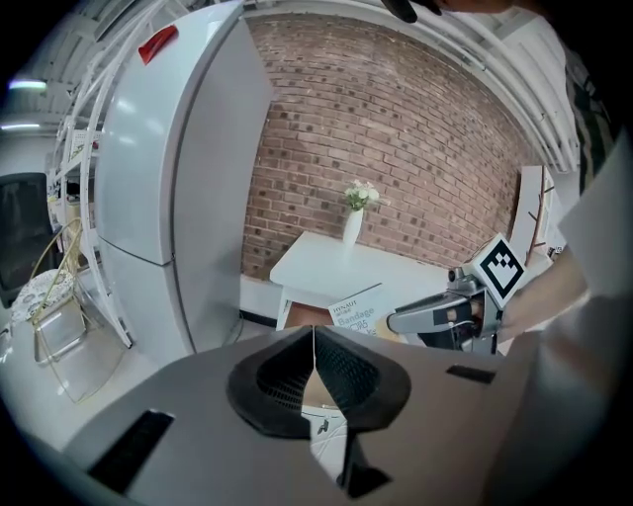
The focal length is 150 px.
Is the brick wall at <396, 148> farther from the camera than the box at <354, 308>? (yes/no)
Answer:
yes
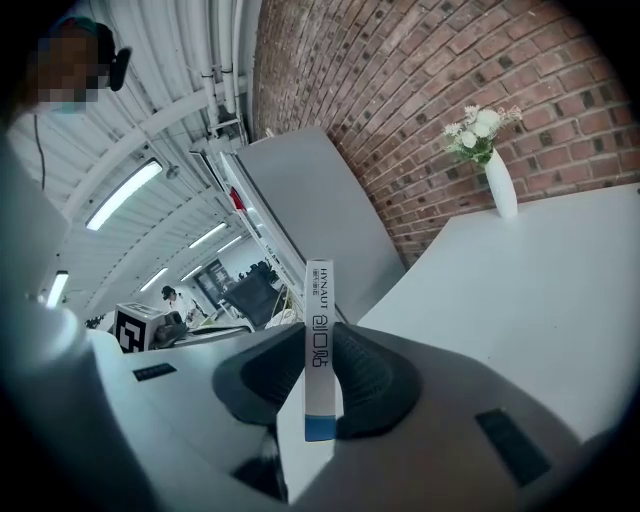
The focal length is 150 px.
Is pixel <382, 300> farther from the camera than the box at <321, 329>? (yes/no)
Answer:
yes
